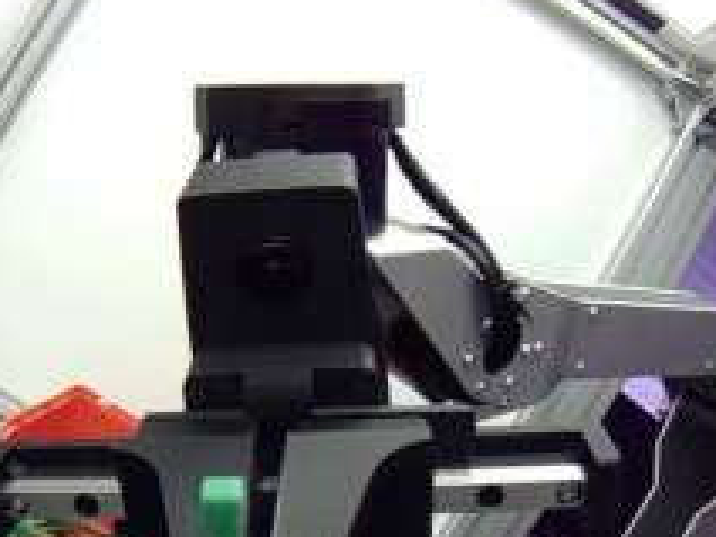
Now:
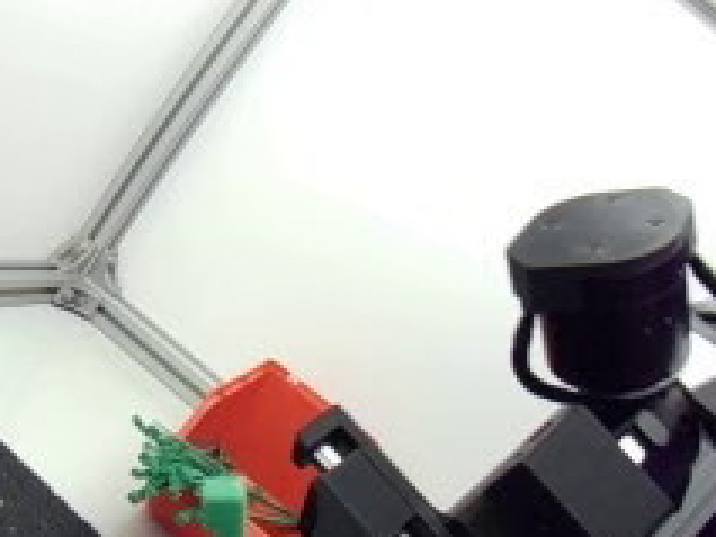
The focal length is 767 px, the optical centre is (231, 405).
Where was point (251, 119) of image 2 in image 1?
[43, 147]
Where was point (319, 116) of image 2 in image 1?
[109, 135]
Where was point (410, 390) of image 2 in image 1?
hidden
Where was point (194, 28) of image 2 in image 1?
out of view
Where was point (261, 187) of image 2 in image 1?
[59, 214]
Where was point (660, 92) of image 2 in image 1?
[454, 67]
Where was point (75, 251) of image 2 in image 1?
out of view
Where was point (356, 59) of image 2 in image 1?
[142, 73]
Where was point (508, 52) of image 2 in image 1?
[295, 47]
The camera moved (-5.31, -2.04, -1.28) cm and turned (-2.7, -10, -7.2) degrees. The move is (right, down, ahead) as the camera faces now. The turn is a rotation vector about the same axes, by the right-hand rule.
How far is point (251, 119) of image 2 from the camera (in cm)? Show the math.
Match in image 1: (43, 147)
Lens distortion: too large to triangulate
Estimated depth: about 86.5 cm
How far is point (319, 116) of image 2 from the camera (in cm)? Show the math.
Match in image 1: (109, 135)
Lens distortion: too large to triangulate
Estimated depth: about 84.0 cm
